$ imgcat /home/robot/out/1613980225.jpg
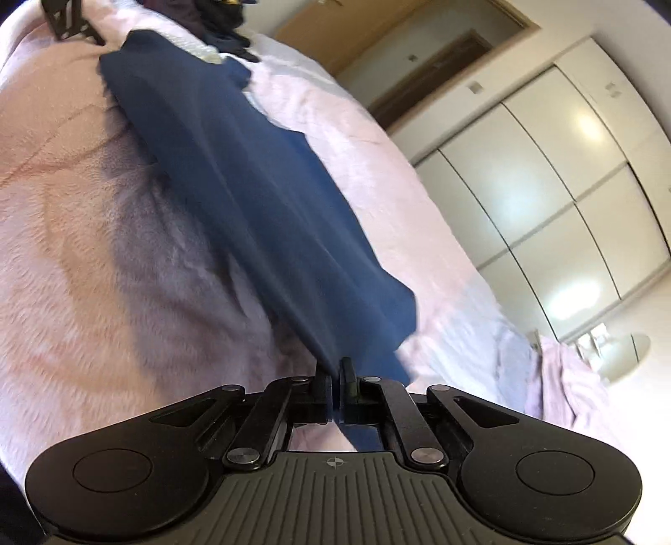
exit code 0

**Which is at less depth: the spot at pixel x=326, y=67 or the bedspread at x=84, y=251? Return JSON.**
{"answer": "bedspread at x=84, y=251"}

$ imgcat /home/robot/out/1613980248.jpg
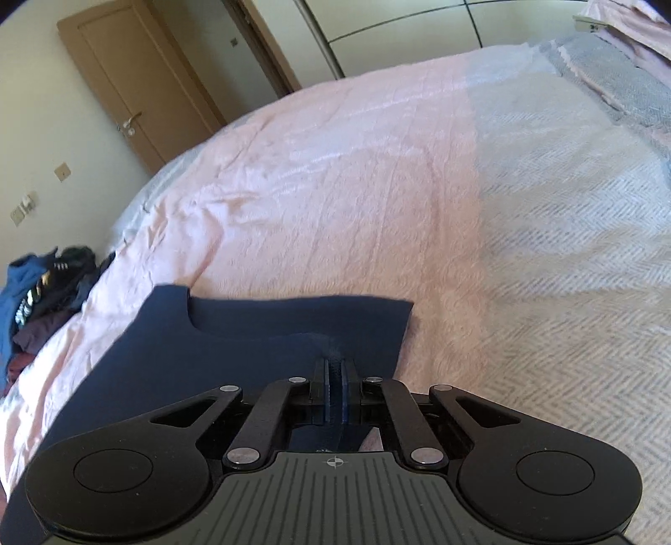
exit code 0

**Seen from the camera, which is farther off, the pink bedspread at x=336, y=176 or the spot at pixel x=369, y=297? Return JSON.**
{"answer": "pink bedspread at x=336, y=176"}

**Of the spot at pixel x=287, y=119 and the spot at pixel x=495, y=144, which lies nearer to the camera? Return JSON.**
{"answer": "spot at pixel x=495, y=144"}

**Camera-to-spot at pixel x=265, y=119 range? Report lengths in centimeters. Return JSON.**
{"answer_cm": 85.5}

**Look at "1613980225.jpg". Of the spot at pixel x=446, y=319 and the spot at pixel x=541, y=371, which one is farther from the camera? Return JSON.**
{"answer": "spot at pixel x=541, y=371"}

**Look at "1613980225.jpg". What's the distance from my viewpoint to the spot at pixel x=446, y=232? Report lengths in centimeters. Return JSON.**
{"answer_cm": 108.2}

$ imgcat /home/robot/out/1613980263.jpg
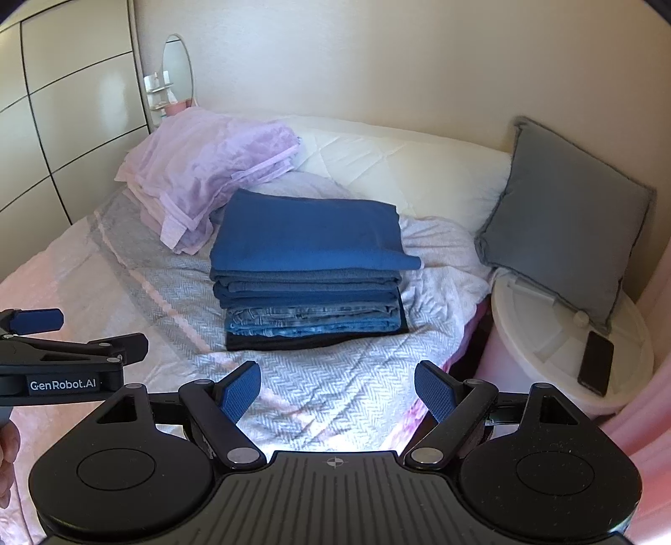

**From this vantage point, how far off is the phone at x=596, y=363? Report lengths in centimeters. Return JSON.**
{"answer_cm": 47.2}

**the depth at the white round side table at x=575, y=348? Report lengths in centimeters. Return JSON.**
{"answer_cm": 51.9}

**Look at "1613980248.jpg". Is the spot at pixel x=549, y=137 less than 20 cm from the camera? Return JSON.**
{"answer": false}

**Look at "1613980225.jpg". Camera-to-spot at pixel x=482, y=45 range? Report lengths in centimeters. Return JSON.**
{"answer_cm": 197.1}

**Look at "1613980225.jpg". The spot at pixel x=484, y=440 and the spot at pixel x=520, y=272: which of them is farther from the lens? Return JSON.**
{"answer": "spot at pixel x=520, y=272"}

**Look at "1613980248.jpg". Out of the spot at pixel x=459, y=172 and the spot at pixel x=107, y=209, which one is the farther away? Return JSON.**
{"answer": "spot at pixel x=107, y=209"}

